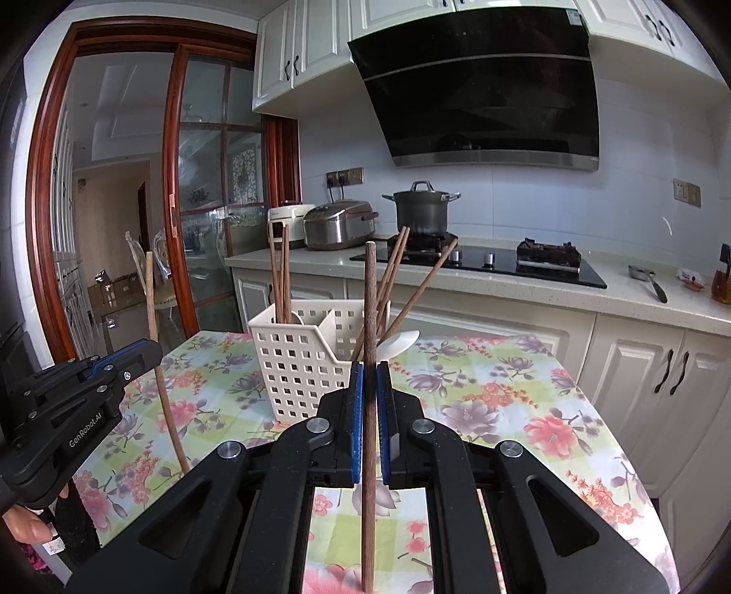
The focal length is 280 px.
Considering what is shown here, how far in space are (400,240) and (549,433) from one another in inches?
12.49

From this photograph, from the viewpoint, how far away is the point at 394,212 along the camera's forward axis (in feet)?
4.471

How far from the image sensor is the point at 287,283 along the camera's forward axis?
1.167 feet

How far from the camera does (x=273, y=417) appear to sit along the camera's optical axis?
0.351m

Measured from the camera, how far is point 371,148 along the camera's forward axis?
1.323 m

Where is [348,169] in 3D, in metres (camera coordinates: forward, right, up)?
(1.436, -0.102, 0.730)

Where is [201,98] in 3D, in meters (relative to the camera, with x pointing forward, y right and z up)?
(1.075, -0.939, 1.158)

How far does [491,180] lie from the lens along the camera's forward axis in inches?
41.35

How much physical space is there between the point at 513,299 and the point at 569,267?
0.875 ft

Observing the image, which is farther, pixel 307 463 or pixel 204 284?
pixel 204 284

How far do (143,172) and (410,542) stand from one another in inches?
227.04

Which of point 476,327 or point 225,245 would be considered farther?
point 225,245

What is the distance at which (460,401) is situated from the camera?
0.368 meters

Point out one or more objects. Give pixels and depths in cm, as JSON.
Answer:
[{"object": "white perforated utensil basket", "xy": [297, 361], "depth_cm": 29.6}, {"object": "white spoon", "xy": [402, 343], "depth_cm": 27.6}]

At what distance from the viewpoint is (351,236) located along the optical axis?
1215 millimetres

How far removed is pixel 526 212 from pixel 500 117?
414 mm

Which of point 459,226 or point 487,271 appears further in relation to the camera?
point 459,226

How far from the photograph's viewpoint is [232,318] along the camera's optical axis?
158.1cm
